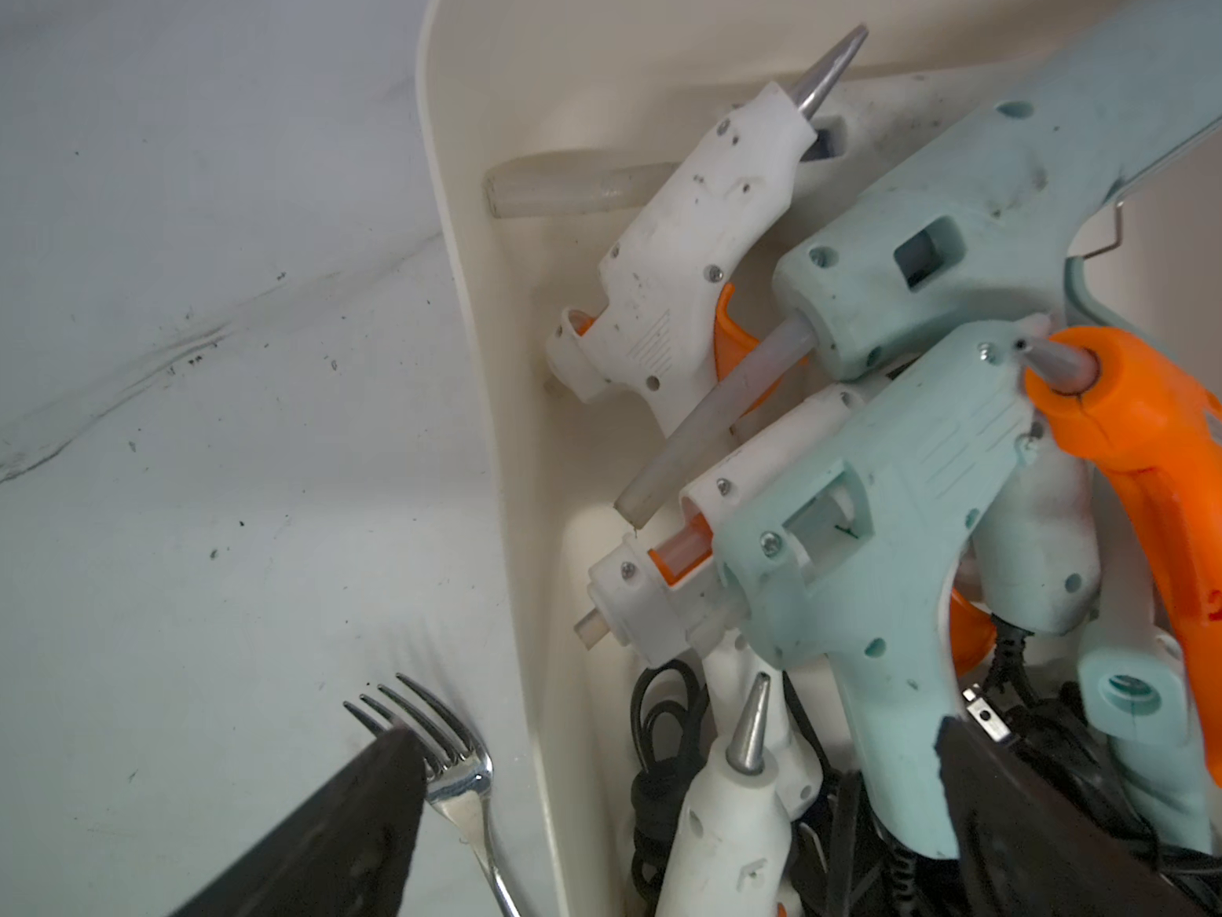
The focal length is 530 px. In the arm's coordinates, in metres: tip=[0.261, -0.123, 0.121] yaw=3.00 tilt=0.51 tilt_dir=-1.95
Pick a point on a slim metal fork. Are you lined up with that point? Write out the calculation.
Slim metal fork: at (457, 768)
Where the gripper would land: (646, 664)
Offset right in the image ≈ -0.064 m
Offset up in the image ≈ -0.057 m
Image right, in the arm's axes = (cos(yaw), sin(yaw)) = (cos(3.00), sin(3.00)) = (-0.990, 0.141)
Image up, in the arm's axes = (-sin(yaw), cos(yaw)) = (-0.141, -0.990)
Move = offset right × image right + offset up × image up = -0.064 × (-0.990, 0.141) + (-0.057) × (-0.141, -0.990) = (0.071, 0.047) m
Target = tip + move = (0.261, -0.123) + (0.071, 0.047) = (0.332, -0.076) m
Length of the move = √(0.071² + 0.047²) = 0.085 m
Lined up (within 0.02 m)? 0.085 ≥ 0.02, so no
